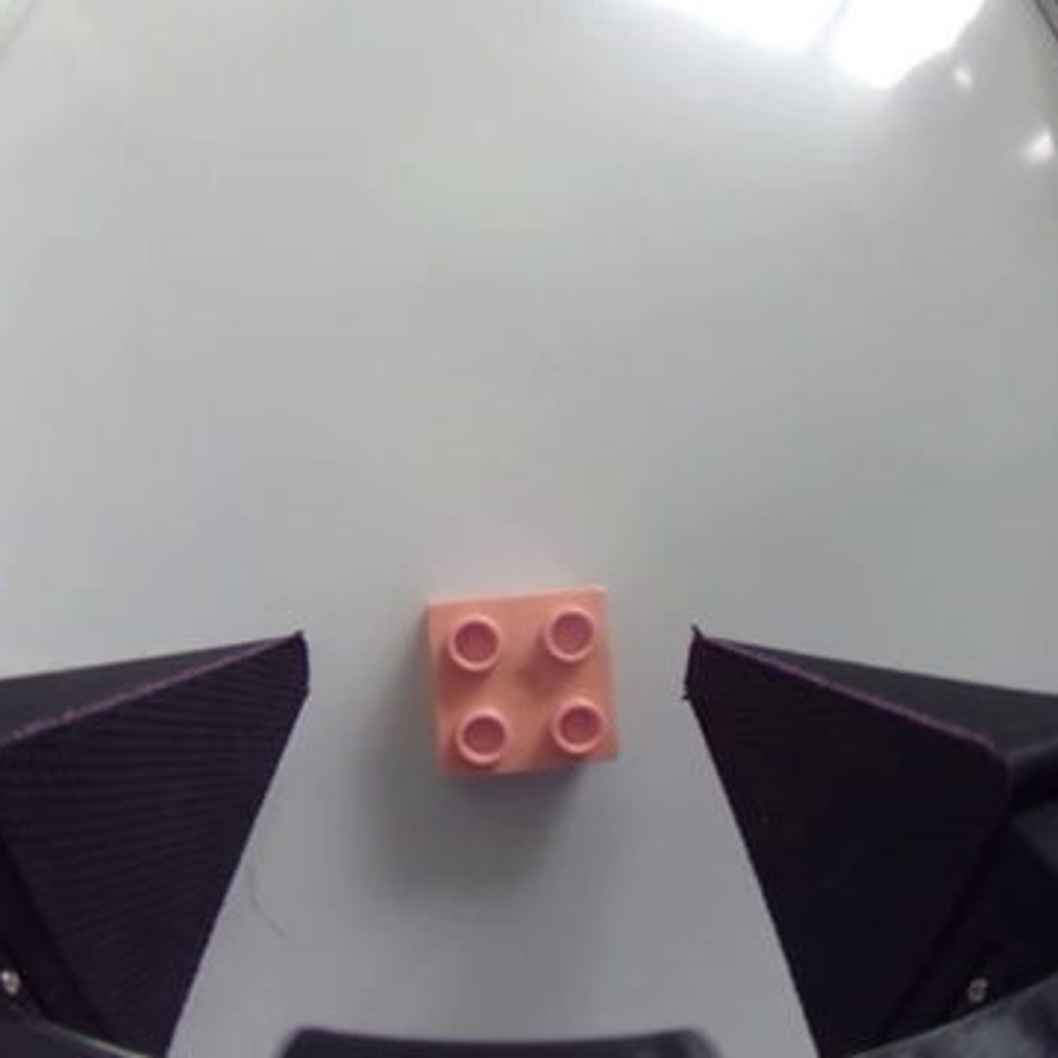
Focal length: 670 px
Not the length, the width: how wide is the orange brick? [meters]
about 0.031 meters
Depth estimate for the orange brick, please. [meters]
about 0.108 meters
